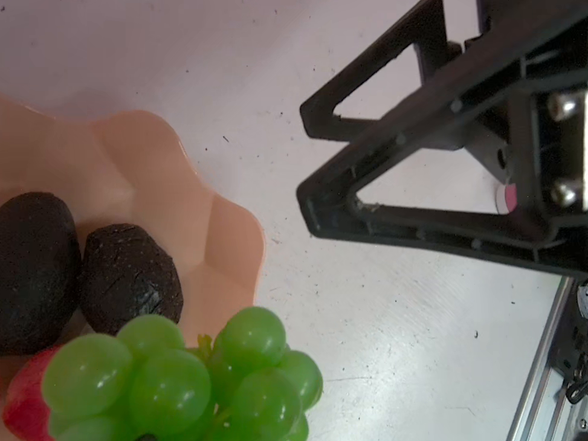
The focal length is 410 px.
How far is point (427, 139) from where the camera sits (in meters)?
0.10

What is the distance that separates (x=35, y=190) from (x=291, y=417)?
0.871ft

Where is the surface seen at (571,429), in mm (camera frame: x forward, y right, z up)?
(384, 298, -210)

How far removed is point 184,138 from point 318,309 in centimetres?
17.7

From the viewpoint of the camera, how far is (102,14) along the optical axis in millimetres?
368

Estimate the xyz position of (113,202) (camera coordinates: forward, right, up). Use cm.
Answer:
(31.7, -12.4, 1.2)

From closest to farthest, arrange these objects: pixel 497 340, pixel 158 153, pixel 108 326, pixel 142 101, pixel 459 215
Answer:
pixel 459 215 < pixel 108 326 < pixel 158 153 < pixel 142 101 < pixel 497 340

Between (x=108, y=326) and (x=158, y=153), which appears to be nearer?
(x=108, y=326)

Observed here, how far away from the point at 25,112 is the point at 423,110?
10.70 inches

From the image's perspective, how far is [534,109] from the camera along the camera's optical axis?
3.47 inches

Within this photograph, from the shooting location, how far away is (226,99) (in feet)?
1.24

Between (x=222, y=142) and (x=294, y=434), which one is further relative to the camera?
(x=222, y=142)

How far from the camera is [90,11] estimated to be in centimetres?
36.6

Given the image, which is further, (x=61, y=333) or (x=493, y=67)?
(x=61, y=333)

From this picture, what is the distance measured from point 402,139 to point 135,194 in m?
0.26

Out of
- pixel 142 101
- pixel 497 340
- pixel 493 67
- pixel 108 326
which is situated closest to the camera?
pixel 493 67

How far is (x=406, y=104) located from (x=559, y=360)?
428 millimetres

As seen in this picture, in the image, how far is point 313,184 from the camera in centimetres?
10.8

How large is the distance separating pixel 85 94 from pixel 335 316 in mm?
262

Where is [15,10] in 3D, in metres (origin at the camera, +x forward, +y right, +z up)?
(0.353, -0.206, 0.149)

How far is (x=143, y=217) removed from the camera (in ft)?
1.05

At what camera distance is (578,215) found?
0.09 meters

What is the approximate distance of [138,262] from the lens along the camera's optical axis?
10.90 inches
